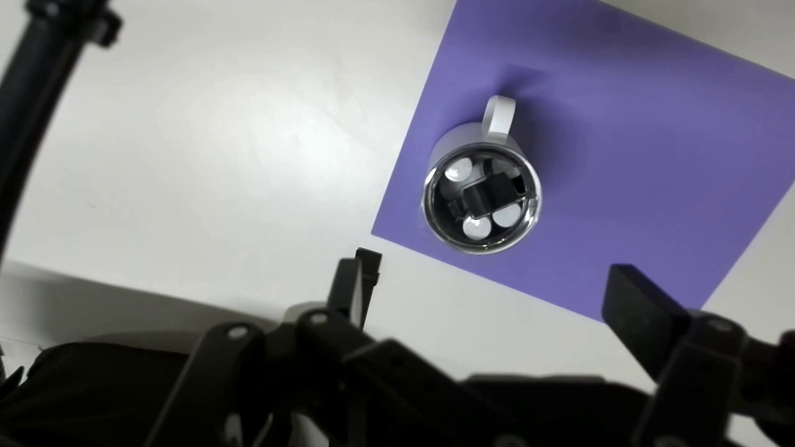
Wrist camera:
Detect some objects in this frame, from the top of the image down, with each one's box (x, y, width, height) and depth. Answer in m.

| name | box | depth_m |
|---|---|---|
| purple paper sheet | [373, 0, 422, 320] | 0.401 |
| white mug | [422, 96, 120, 158] | 0.334 |

